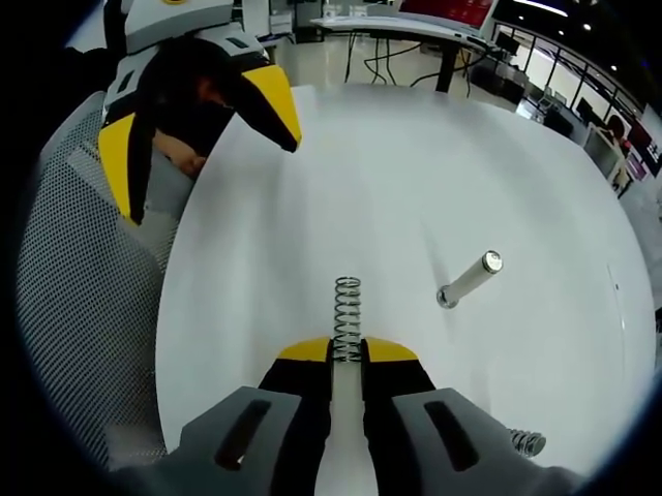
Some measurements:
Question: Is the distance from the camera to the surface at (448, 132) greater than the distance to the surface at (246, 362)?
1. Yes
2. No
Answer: 1.

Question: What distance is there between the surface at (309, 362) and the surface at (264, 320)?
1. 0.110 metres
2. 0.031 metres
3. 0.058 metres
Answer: 3.

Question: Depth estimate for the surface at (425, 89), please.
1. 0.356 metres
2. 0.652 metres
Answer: 1.

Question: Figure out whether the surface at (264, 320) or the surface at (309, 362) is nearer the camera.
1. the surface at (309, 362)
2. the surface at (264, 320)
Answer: 1.

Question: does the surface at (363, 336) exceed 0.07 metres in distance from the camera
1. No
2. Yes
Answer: 2.

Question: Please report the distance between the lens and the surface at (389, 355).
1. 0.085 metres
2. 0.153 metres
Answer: 1.

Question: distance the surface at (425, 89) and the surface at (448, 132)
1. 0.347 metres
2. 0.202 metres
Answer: 2.

